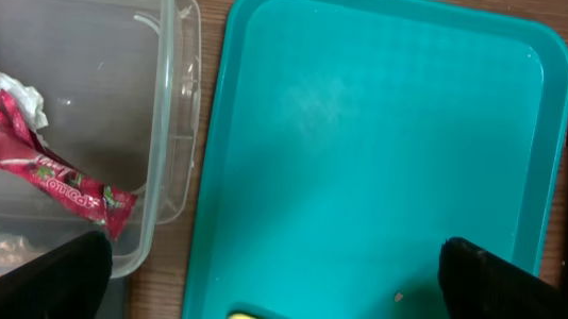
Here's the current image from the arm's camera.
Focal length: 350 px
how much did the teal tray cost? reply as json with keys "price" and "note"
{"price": null, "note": "can't tell the price from a photo"}

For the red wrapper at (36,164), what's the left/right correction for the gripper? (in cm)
15.1 cm to the left to line up with the red wrapper at (36,164).

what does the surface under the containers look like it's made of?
wood, or something wood-look

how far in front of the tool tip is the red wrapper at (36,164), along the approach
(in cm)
Close to 11.3 cm.

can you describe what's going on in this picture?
it's a view from above of a mostly empty teal tray, with a clear container beside it on the left holding a red wrapper and some whitish crumpled stuff. two black gripper fingers poke in from the lower left and lower right. a bit of something yellow shows at the bottom edge.

